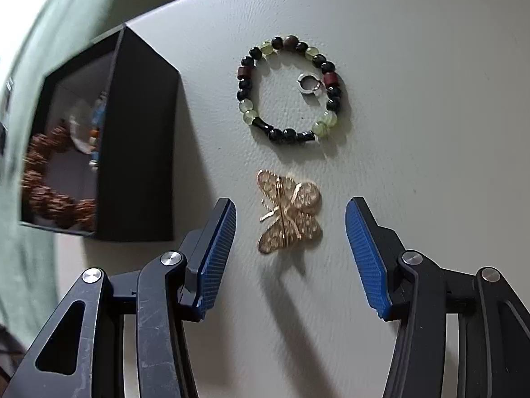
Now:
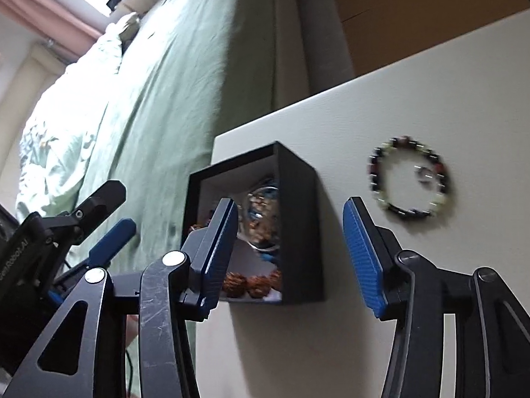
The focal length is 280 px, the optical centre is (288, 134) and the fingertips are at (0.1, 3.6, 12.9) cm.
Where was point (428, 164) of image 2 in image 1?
[317, 74]
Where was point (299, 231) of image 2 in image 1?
[146, 146]
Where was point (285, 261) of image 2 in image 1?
[107, 179]
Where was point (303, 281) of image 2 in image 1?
[147, 214]
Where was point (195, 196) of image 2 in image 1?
[47, 101]
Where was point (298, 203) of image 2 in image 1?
[146, 107]
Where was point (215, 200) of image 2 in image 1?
[68, 106]
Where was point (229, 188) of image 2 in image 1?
[82, 92]
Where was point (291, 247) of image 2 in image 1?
[123, 163]
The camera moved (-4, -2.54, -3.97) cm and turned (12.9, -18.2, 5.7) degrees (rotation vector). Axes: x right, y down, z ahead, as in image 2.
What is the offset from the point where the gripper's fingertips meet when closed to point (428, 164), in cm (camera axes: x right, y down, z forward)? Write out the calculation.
Match in image 1: (317, 74)
Lens distortion: too large to triangulate
Estimated depth ≈ 18.3 cm
Right of the camera ≈ 10.1 cm
Down from the camera ≈ 2.2 cm
From the fingertips = (right, down, depth) - fingertips = (10.1, 2.2, 18.3) - (0.1, 3.6, 12.9) = (10.0, -1.4, 5.4) cm
Between the fingers? no
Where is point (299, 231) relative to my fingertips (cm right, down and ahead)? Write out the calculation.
Match in image 1: (146, 146)
Lens distortion: too large to triangulate
Estimated depth ≈ 18.4 cm
Right of the camera ≈ 0.8 cm
Down from the camera ≈ 6.6 cm
From the fingertips = (right, down, depth) - fingertips = (0.8, 6.6, 18.4) - (0.1, 3.6, 12.9) = (0.7, 3.0, 5.5) cm
Between the fingers? no
